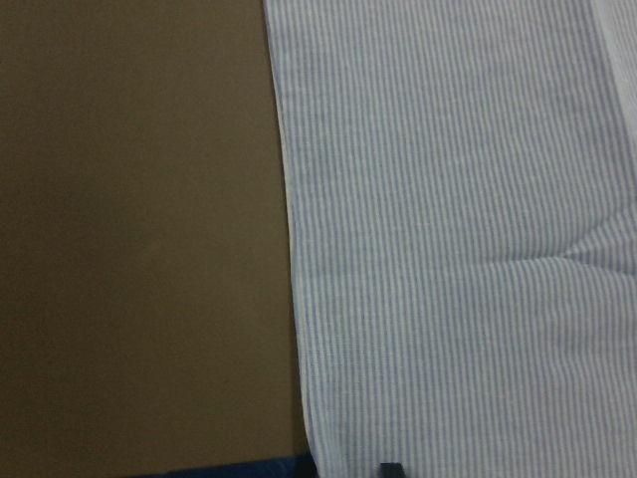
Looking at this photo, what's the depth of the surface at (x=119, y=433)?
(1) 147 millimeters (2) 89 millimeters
1
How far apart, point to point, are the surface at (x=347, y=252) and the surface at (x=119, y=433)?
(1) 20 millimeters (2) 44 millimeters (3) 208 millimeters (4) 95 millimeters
4
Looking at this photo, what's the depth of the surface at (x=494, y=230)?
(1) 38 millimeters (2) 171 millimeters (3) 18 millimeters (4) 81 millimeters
2
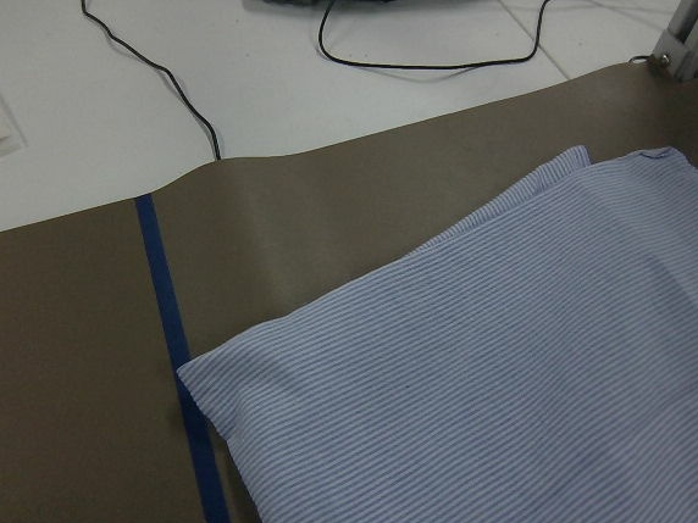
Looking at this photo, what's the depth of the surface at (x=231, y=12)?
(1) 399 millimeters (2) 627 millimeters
2
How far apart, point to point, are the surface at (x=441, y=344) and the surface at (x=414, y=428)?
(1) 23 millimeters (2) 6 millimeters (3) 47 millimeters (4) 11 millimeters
3
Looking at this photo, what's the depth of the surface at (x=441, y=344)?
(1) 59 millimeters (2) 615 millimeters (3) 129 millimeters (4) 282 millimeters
4
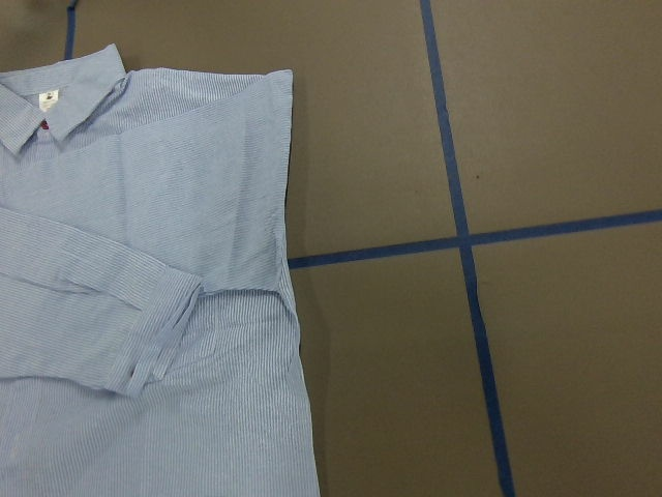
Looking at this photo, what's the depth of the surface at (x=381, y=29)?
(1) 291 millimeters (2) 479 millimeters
2
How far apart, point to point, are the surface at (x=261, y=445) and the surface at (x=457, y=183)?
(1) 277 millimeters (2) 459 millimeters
1
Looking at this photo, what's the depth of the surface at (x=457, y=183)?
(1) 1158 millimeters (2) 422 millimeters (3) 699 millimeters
2
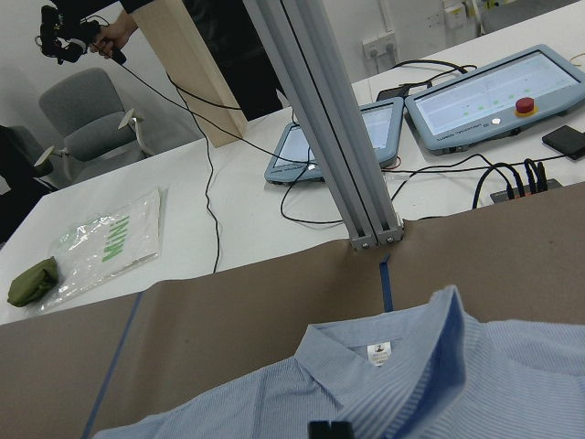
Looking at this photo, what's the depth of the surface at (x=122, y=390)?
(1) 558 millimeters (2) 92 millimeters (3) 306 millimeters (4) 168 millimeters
1
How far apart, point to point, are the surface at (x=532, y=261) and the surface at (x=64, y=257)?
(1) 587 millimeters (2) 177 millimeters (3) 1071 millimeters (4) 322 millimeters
3
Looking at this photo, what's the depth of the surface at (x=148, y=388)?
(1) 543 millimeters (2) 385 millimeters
1
